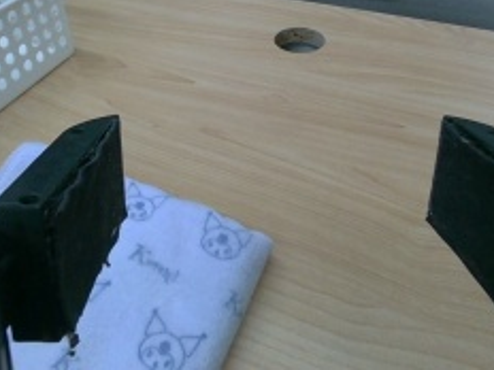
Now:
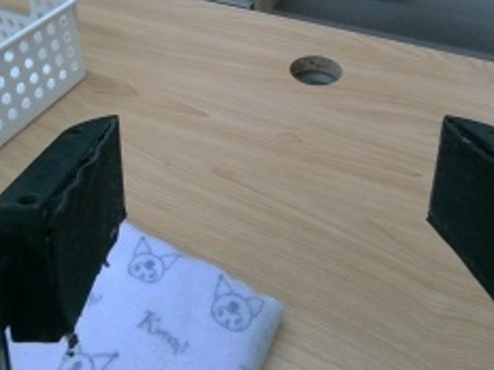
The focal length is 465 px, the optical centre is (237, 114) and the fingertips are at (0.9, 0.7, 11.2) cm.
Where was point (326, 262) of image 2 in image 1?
[313, 205]
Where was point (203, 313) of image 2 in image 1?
[193, 245]
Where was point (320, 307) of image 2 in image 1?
[308, 243]
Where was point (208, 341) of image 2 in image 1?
[199, 270]
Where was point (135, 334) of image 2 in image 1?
[126, 265]
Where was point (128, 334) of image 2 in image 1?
[120, 266]
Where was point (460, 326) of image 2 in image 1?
[444, 254]
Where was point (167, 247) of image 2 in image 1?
[156, 191]
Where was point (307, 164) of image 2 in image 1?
[293, 121]
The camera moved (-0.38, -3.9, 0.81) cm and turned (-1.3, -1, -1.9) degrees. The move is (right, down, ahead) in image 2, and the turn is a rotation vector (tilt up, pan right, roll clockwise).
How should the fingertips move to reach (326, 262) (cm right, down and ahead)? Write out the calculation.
In image 1: (313, 205)
Lens distortion: small
Without the rotation = (313, 205) rotated by (1.3, 1, 1.9) degrees = (318, 197)
Disparity in y = 197 − 262 = -65 px
Pixels from centre = 197 − 114 = 83 px
Depth = (focal length × move down − pixels from centre × move ahead) ÷ disparity = (465 × (-3.9) − 83 × 0.81) ÷ (-65) = (-1813.5 − 67.23) ÷ (-65) = -1880.73 ÷ (-65) = 28.9 cm
Right of the camera = (x − centre x) × depth ÷ focal length = (326 − 237) × 28.9 ÷ 465 = 5.5 cm
Down from the camera = (y − centre y) × depth ÷ focal length = (262 − 114) × 28.9 ÷ 465 = 9.2 cm
Offset = (right, down, depth) − fingertips = (5.5, 9.2, 28.9) − (0.9, 0.7, 11.2) = (4.6, 8.5, 17.7) cm
Is that point where the fingertips would close? no
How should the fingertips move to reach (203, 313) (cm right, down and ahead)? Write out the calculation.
In image 1: (193, 245)
Lens distortion: small
Without the rotation = (193, 245) rotated by (1.3, 1, 1.9) degrees = (197, 232)
Disparity in y = 232 − 313 = -81 px
Pixels from centre = 232 − 114 = 118 px
Depth = (focal length × move down − pixels from centre × move ahead) ÷ disparity = (465 × (-3.9) − 118 × 0.81) ÷ (-81) = (-1813.5 − 95.58) ÷ (-81) = -1909.08 ÷ (-81) = 23.6 cm
Right of the camera = (x − centre x) × depth ÷ focal length = (203 − 237) × 23.6 ÷ 465 = -1.7 cm
Down from the camera = (y − centre y) × depth ÷ focal length = (313 − 114) × 23.6 ÷ 465 = 10.1 cm
Offset = (right, down, depth) − fingertips = (-1.7, 10.1, 23.6) − (0.9, 0.7, 11.2) = (-2.6, 9.4, 12.4) cm
Is that point where the fingertips would close? no
